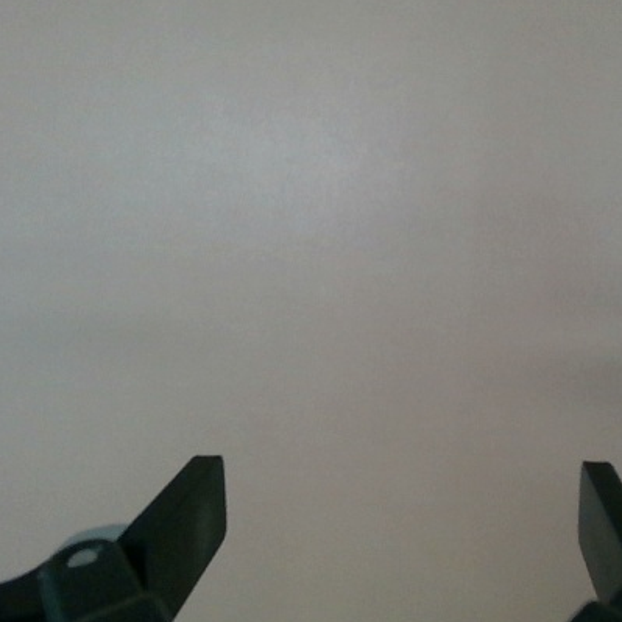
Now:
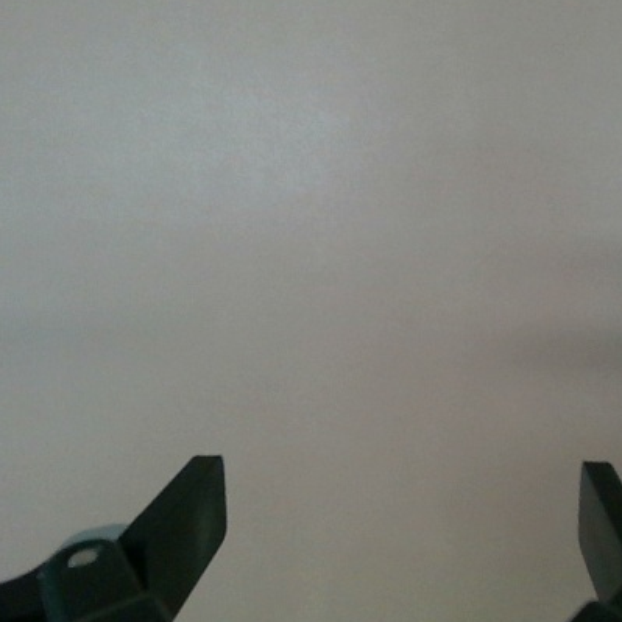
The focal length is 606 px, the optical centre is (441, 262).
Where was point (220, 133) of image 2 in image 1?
[235, 174]
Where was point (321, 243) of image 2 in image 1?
[326, 284]
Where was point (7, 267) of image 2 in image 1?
[28, 292]
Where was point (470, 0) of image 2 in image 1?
[479, 57]
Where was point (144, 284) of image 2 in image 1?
[155, 315]
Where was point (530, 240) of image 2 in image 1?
[530, 291]
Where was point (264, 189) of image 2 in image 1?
[273, 229]
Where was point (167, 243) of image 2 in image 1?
[179, 277]
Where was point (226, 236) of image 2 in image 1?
[235, 272]
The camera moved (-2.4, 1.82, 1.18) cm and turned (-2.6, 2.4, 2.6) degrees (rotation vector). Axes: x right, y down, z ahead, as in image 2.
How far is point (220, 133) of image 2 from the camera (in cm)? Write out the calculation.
Match in image 1: (235, 174)
Lens distortion: small
Corrected for the turn = (235, 174) rotated by (2.6, -2.4, -2.6) degrees = (200, 154)
Parallax in y = 154 - 133 = 21 px
Pixels from centre = 154 - 262 = -108 px
Depth = (focal length × move down - pixels from centre × move ahead) / parallax = (606 × 1.82 - (-108) × 1.18) / 21 = (1102.92 - (-127.44)) / 21 = 1230.36 / 21 = 58.6 cm
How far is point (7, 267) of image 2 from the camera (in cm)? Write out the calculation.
Match in image 1: (28, 292)
Lens distortion: small
Corrected for the turn = (28, 292) rotated by (2.6, -2.4, -2.6) degrees = (-8, 285)
Parallax in y = 285 - 267 = 18 px
Pixels from centre = 285 - 262 = 23 px
Depth = (focal length × move down - pixels from centre × move ahead) / parallax = (606 × 1.82 - 23 × 1.18) / 18 = (1102.92 - 27.14) / 18 = 1075.78 / 18 = 59.8 cm
